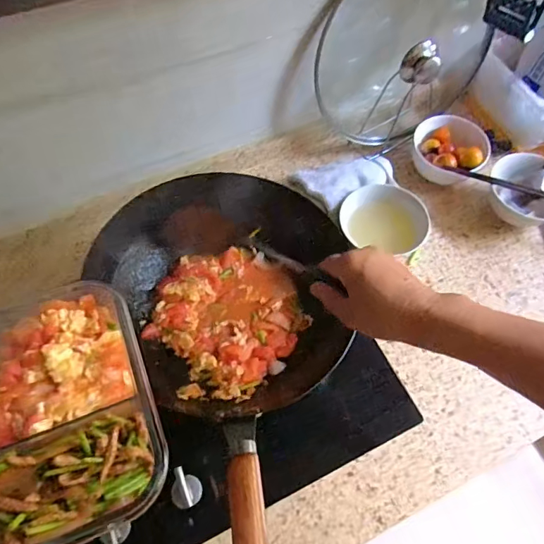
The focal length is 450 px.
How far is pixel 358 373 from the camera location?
64.0 cm

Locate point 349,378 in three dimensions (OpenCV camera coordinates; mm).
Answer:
(112, 153, 642)

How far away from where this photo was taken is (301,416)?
63.9cm

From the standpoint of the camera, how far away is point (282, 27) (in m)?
0.656

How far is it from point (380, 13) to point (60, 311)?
24.69 inches

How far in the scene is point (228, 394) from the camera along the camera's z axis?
0.504 metres

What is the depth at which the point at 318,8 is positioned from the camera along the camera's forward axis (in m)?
0.632

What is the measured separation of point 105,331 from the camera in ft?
1.264

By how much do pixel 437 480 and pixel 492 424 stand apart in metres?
0.113

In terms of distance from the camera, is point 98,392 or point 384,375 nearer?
point 98,392

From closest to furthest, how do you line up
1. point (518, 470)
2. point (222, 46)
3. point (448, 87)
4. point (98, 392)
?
point (98, 392), point (222, 46), point (448, 87), point (518, 470)

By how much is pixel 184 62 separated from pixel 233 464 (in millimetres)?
588

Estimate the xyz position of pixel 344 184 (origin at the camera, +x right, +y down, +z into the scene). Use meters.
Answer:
(0.119, -0.143, 0.728)

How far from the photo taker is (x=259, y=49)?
0.679 metres

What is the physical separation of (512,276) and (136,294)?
0.571m

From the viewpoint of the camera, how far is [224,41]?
679 mm

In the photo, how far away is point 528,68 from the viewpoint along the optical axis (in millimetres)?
812

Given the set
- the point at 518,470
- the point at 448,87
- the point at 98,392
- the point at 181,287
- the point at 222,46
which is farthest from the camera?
the point at 518,470

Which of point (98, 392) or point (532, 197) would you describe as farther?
point (532, 197)

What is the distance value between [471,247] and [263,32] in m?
0.469

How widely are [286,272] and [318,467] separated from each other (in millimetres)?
275

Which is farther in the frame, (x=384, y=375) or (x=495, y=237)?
(x=495, y=237)

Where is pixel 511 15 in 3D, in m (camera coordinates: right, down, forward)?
(0.331, -0.355, 0.615)
